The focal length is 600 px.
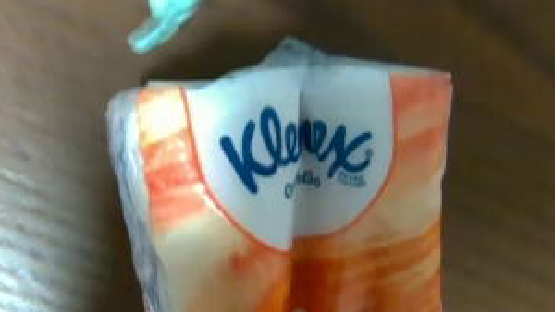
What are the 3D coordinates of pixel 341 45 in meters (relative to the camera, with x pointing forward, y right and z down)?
(0.114, 0.011, -0.020)

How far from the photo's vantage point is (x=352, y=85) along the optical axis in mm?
87

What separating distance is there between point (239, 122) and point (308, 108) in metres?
0.01

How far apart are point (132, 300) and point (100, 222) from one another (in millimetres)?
16

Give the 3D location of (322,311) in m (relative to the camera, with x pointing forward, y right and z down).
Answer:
(0.091, 0.007, 0.024)

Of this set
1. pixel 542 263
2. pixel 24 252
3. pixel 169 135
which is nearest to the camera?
pixel 169 135

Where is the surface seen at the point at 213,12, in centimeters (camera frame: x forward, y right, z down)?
(10.9, -1.2, -2.5)

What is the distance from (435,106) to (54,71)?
6.3cm

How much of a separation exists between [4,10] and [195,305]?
6.2cm

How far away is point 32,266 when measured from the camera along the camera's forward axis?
0.337 ft

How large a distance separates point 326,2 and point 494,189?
0.05m

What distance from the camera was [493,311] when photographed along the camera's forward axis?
12.4 cm

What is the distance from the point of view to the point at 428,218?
0.308ft

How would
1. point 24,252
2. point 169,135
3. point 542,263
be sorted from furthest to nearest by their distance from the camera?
point 542,263, point 24,252, point 169,135

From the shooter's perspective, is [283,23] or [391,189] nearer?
[391,189]

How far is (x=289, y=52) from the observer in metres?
0.11

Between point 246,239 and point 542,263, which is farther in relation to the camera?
point 542,263

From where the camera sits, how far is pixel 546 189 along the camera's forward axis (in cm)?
12.5

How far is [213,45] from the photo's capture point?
0.357 ft

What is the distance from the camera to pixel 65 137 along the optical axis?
0.10 m

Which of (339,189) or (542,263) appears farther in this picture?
(542,263)

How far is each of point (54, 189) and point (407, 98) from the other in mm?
61

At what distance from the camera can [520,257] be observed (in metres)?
0.12
